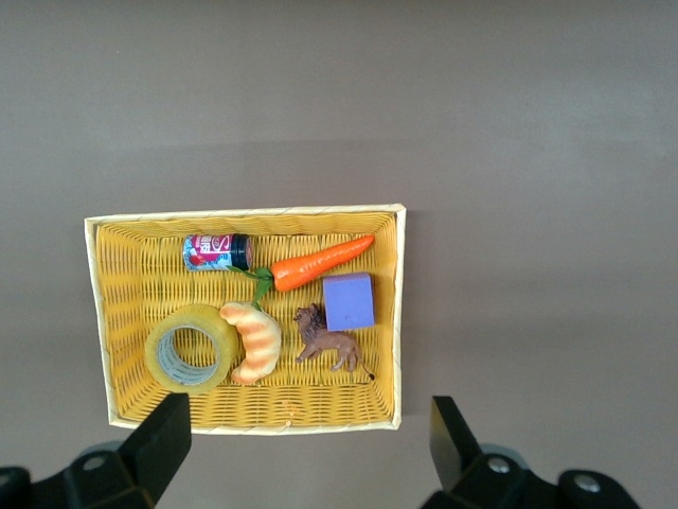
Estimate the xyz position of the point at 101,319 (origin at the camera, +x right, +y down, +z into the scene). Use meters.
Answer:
(-0.309, 0.082, 0.523)

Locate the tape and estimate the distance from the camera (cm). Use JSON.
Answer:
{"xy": [155, 355], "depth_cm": 53.4}

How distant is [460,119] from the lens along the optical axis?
0.54 meters

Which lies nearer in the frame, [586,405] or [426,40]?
[426,40]

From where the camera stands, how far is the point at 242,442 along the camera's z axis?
61.1 centimetres

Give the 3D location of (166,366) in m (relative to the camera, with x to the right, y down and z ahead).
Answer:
(-0.235, 0.148, 0.549)

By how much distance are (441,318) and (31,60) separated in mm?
649

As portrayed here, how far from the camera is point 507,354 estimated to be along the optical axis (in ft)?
1.93

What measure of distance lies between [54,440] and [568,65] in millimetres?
904

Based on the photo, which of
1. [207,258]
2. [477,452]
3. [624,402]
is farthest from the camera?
[624,402]

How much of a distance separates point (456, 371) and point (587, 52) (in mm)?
464

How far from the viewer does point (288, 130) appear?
0.55 meters

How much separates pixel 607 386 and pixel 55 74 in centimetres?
88.0

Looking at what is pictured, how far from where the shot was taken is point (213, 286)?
1.878 ft

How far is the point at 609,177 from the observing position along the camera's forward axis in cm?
55.3

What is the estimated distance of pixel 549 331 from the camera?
58.3cm

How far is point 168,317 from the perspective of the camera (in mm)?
528

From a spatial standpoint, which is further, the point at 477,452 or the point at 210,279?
the point at 210,279
